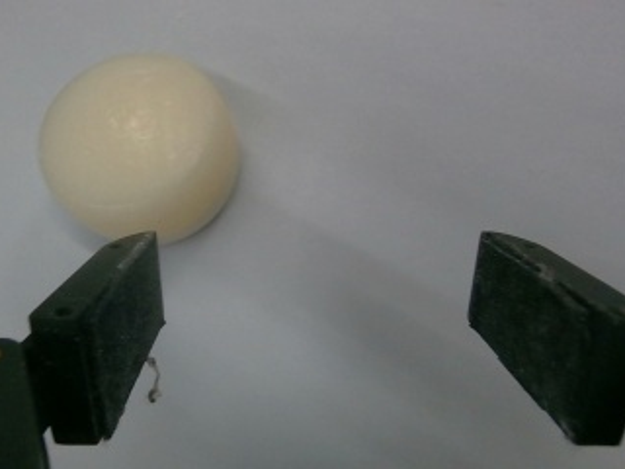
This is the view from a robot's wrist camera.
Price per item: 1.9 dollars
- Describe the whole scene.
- A smooth, rounded, cream-coloured object sits on a plain pale surface towards the upper left. Two dark, worn gripper fingers reach in from the left and right sides, with open space between them. A tiny curled bit of debris lies on the surface near the left finger.
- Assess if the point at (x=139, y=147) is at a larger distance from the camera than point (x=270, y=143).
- No.
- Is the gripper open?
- Yes, the gripper is open.
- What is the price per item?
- The price per item is 1.9 dollars.
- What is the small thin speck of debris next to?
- The left gripper finger
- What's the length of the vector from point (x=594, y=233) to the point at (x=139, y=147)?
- 15.5 cm.
